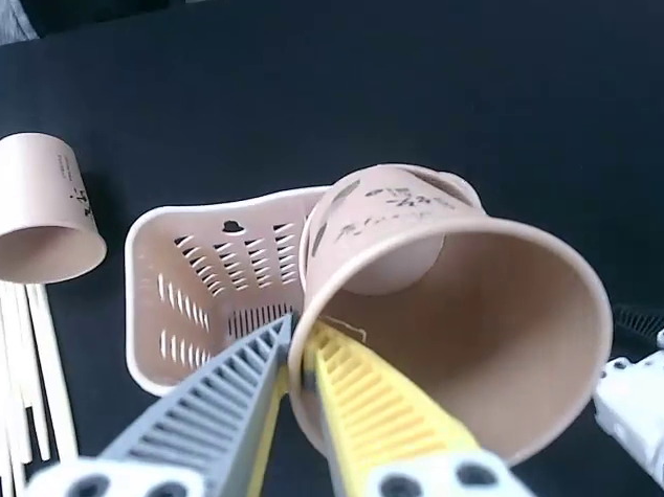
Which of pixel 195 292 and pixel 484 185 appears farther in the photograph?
pixel 484 185

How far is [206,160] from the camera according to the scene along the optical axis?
0.390 metres

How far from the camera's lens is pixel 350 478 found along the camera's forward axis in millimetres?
80

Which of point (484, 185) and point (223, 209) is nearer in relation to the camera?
point (223, 209)

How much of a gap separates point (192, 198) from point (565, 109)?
340 millimetres

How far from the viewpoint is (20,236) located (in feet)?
1.156

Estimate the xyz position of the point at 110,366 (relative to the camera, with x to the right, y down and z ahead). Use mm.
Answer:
(-154, 82, 330)

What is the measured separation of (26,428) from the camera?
1.023 feet

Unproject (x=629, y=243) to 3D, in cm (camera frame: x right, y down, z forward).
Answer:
(24.5, -0.4, 40.0)

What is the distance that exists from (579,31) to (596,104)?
84 mm

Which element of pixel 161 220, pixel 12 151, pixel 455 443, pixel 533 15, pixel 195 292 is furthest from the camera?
pixel 533 15

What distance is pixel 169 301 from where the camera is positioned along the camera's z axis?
0.233m

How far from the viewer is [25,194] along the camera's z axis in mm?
328

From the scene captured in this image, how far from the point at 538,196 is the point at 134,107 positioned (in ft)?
1.148

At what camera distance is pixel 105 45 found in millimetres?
417

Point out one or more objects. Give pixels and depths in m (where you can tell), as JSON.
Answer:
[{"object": "paper cup", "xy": [446, 300]}, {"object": "basket", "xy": [190, 286], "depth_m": 0.259}]

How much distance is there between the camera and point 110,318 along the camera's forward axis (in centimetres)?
34.1

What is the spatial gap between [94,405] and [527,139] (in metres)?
0.402
